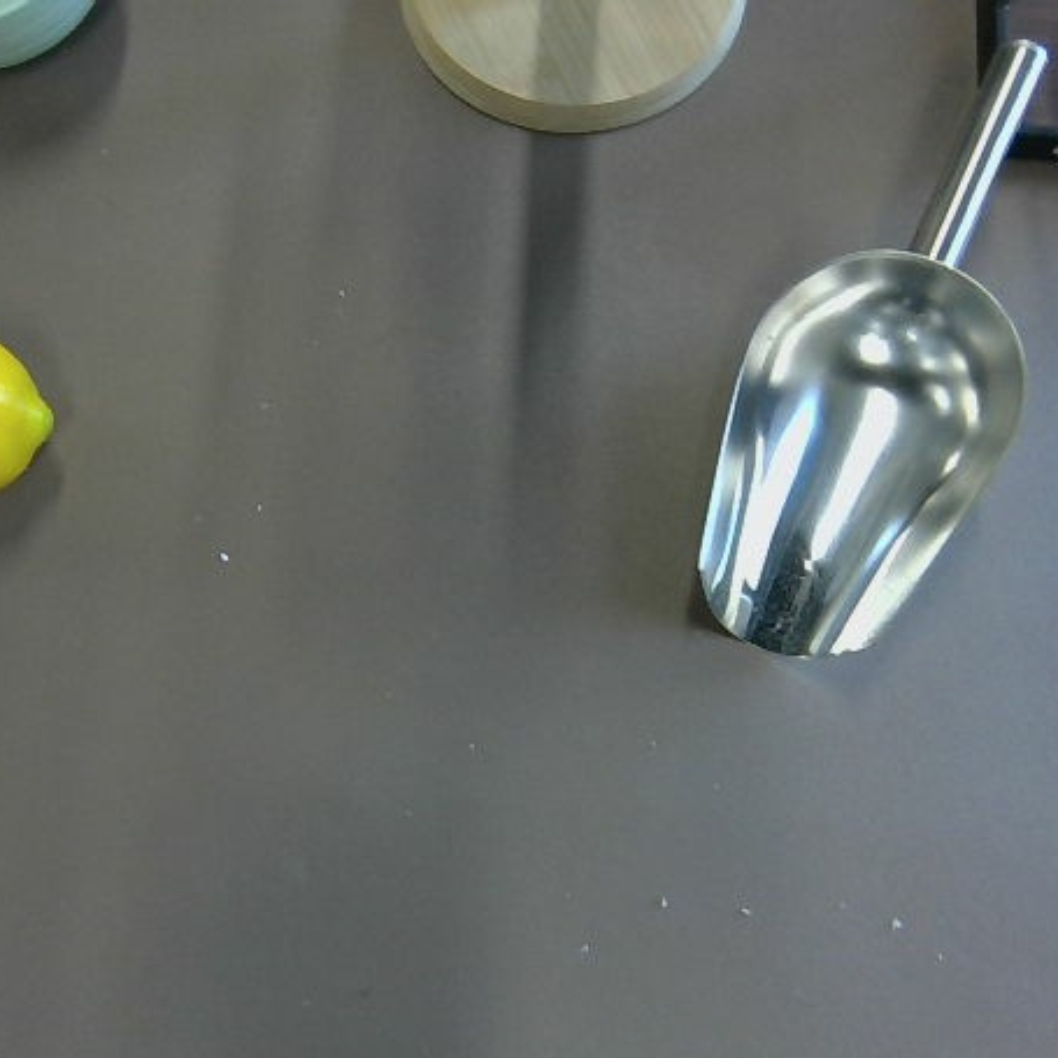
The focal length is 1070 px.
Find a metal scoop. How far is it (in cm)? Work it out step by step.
Location: (873, 419)
Endpoints: (803, 284), (1014, 424)
Size in pixels = sqrt((1014 - 803)^2 + (424 - 284)^2) = 253 px
Real size: about 8.9 cm
Depth = focal length * real size / size in pixels = 1070 * 8.9 / 253 = 37.6 cm
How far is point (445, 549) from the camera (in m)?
0.414
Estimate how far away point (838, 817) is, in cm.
38.5
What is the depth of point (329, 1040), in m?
0.375
